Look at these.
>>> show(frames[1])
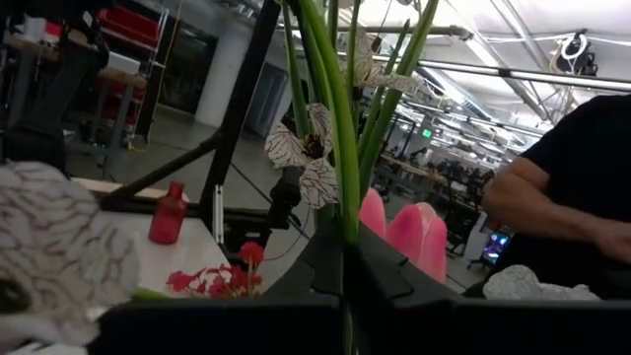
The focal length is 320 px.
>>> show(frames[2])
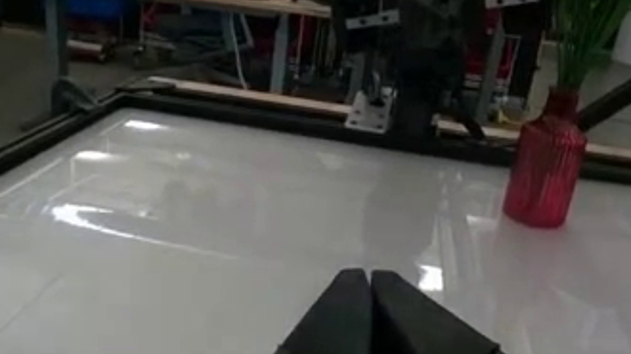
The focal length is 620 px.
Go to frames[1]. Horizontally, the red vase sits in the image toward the left.
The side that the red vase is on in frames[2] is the right.
